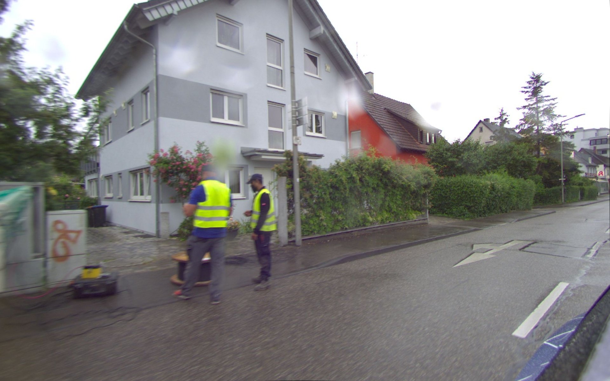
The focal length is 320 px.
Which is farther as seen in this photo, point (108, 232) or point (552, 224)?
point (552, 224)

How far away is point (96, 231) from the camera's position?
12.6m

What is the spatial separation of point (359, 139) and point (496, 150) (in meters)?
9.92

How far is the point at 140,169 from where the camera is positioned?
41.4 feet

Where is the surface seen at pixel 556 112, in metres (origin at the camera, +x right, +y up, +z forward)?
(28.79, 8.12, 35.59)

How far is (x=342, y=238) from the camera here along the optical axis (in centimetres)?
892

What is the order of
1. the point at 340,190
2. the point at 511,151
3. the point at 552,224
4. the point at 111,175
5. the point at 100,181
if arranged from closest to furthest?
the point at 340,190 < the point at 552,224 < the point at 111,175 < the point at 100,181 < the point at 511,151

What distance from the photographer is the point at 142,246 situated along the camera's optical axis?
856 cm

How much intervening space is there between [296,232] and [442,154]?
1346 cm

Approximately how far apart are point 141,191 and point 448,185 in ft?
48.5

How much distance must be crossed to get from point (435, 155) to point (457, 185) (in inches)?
83.7

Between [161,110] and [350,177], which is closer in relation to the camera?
[350,177]

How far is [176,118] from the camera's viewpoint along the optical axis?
36.1ft

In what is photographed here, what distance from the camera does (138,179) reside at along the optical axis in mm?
12906

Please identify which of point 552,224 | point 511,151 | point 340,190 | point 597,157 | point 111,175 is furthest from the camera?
point 597,157

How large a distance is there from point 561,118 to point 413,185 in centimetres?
3371

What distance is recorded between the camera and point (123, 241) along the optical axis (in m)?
9.75

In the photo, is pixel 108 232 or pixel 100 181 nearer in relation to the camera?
pixel 108 232

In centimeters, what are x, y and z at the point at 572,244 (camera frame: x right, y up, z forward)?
(743, -153, 861)

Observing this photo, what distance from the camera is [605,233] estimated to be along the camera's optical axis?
11002 mm

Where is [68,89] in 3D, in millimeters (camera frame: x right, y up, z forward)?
(-4407, 1769, 5972)

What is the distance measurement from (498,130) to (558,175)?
754 centimetres

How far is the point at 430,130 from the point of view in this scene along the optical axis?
2425cm
